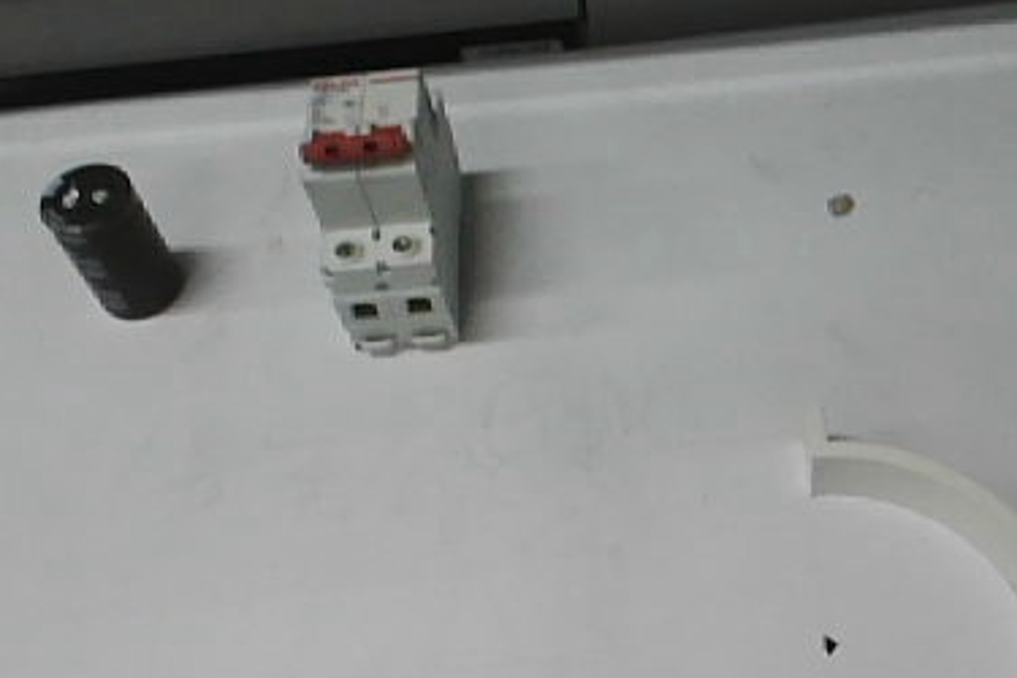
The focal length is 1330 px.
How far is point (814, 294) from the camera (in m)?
0.436
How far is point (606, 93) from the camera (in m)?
0.494
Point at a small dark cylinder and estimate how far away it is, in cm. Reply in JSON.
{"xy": [93, 207], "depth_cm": 42.4}
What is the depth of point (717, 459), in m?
0.407
